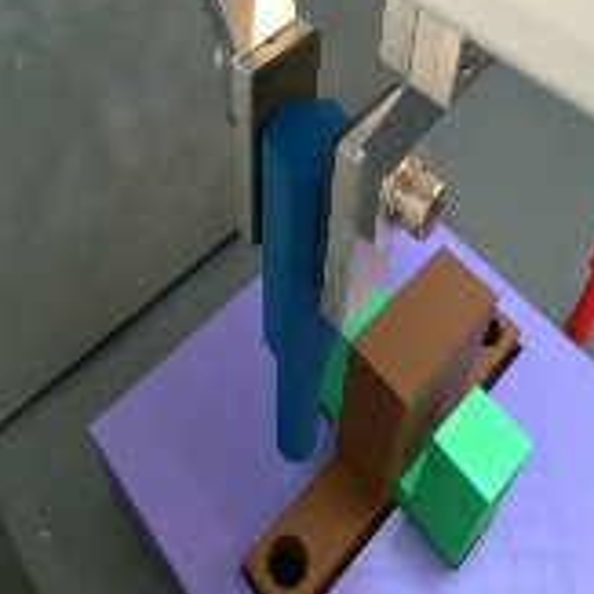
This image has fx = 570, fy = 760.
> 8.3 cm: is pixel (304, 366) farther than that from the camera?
yes
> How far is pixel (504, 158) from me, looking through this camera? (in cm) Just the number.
49.3
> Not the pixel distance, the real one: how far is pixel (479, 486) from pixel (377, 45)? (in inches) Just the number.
13.7
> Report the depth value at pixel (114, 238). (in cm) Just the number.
38.4
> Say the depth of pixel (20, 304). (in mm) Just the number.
353
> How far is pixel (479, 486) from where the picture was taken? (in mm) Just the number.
225
